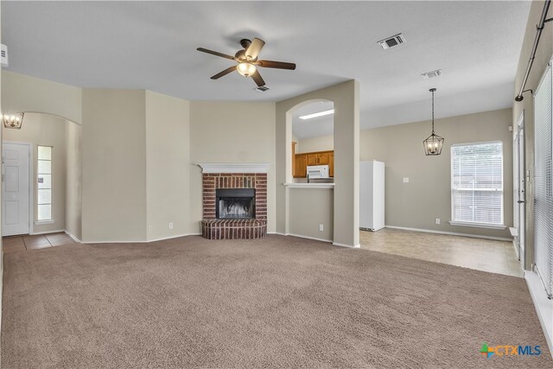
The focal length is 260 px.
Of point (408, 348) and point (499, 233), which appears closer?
point (408, 348)

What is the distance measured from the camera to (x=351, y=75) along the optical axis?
4375 mm

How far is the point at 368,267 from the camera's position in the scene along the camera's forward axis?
11.6 ft

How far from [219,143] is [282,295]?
12.9 ft

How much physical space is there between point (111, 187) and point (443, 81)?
20.5ft

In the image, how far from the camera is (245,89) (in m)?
5.00

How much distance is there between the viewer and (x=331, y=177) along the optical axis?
7.43 meters

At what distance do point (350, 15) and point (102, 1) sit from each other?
97.8 inches

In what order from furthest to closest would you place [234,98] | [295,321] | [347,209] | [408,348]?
[234,98], [347,209], [295,321], [408,348]

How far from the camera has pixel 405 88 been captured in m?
4.91

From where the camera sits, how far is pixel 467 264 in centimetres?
367

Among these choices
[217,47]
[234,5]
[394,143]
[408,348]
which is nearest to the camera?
[408,348]

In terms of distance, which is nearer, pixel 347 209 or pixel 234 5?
pixel 234 5

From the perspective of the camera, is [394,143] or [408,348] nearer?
[408,348]

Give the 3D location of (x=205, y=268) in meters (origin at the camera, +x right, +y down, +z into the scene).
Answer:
(-0.94, 1.11, 3.49)

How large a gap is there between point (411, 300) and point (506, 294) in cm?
103

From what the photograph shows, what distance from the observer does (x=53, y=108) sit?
14.9ft

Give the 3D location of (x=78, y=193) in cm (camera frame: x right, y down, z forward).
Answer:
(-389, 17, 520)

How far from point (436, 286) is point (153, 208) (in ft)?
15.6

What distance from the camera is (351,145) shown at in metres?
4.61

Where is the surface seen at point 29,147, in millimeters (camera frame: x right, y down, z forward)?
(-5527, -832, 5934)

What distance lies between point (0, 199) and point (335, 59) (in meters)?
3.97

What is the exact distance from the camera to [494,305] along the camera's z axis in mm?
2453
